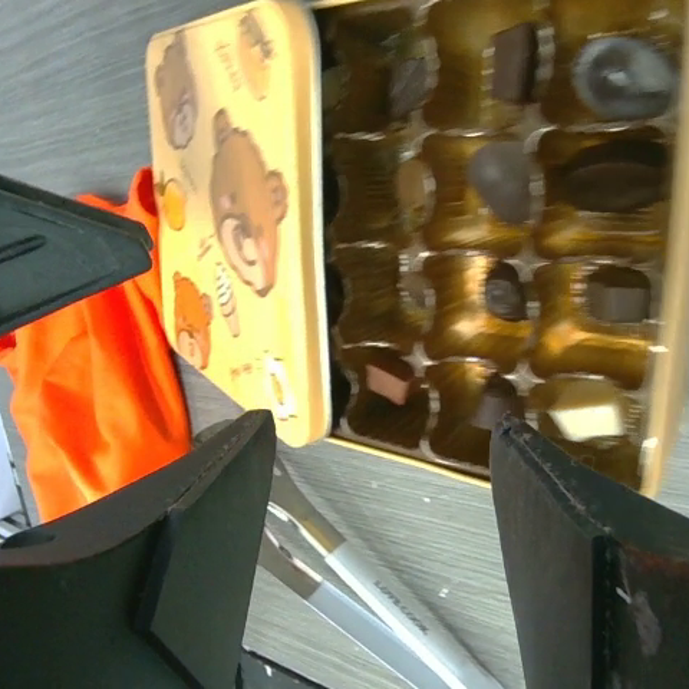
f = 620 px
Q: Give the horizontal offset in the image from the fingertips to the lid at pixel (234, 111).
A: Left 0.062 m.
Q: In 3D, how far are the fingertips from the orange cloth at pixel (99, 405)?
A: 0.324 m.
Q: Which direction, left or right, aligns the end effector with the chocolate at pixel (501, 168)?
A: Right.
Q: Advance the TCP 0.2 m along its approach direction: would it remain short of the chocolate at pixel (501, 168)?
A: No.
Q: Estimate how much forward motion is left before the fingertips come level with the lid at pixel (234, 111).
A: 0.163 m.
Q: The gold tin at pixel (332, 106) within 0.3 m of the fingers' ends?
A: Yes.
